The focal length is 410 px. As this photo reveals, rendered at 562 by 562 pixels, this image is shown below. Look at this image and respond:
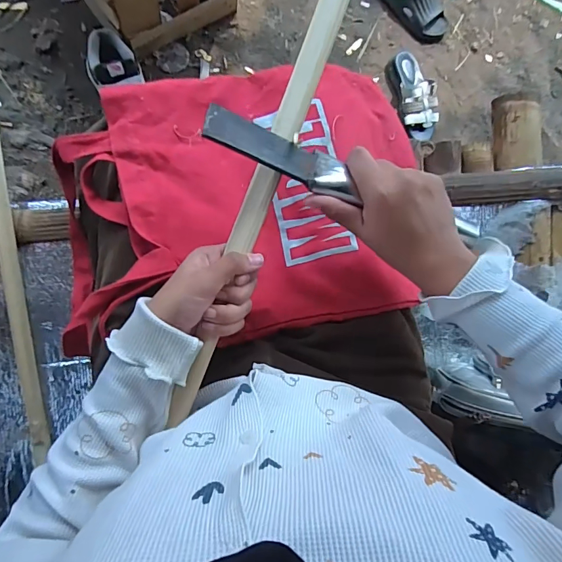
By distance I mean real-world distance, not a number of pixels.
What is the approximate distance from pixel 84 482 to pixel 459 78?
131.3cm

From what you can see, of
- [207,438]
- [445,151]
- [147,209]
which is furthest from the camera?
[445,151]

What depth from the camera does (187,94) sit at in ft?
1.50

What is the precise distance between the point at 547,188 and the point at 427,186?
34.0cm

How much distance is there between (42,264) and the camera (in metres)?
0.52

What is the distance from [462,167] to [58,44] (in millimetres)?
994

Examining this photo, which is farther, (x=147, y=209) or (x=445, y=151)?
(x=445, y=151)

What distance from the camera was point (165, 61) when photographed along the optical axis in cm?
107.5

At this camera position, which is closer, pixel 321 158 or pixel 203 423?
pixel 203 423

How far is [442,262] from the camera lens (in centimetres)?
34.6

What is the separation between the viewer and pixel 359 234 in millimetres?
361

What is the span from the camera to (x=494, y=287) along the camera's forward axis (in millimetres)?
329

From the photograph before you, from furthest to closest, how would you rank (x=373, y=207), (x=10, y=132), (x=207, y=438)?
(x=10, y=132) > (x=373, y=207) > (x=207, y=438)

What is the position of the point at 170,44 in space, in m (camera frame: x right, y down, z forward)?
(-0.284, -0.603, 1.089)

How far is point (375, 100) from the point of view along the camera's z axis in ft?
1.77

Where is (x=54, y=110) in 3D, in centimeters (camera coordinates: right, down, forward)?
(-52.5, -39.3, 97.9)

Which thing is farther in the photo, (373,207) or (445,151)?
(445,151)

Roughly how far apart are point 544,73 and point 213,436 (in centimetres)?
146.8

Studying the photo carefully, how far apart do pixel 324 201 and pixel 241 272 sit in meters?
0.09

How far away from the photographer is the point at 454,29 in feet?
3.99

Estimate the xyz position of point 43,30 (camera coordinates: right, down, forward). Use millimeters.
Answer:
(-576, -604, 1030)

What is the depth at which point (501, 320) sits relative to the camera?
1.084 ft

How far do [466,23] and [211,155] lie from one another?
3.798 feet
